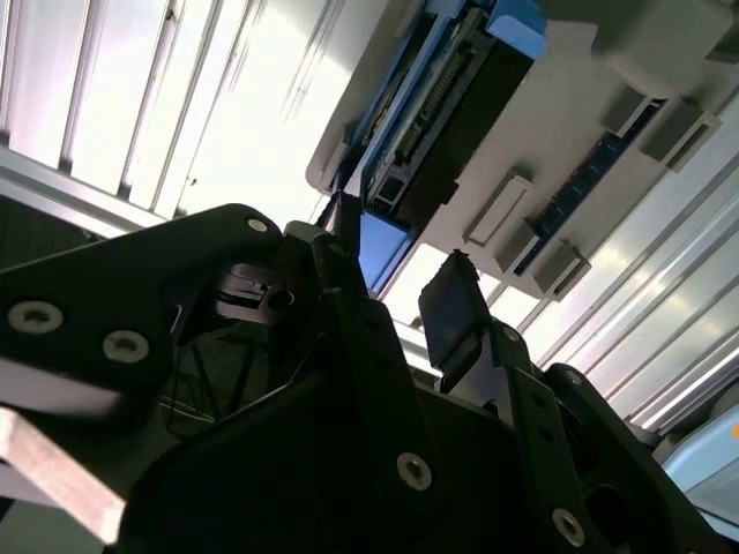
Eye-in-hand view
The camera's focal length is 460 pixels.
The front-to-back separation from the surface at 319,533 back to the surface at 432,322 is three inches.
The front-to-back separation from the surface at 442,407 back to the surface at 680,47 is two inches.
The front-to-back separation from the surface at 236,231 back to the surface at 156,180 is eight inches.
The surface at 502,268 is at a depth of thirteen inches.
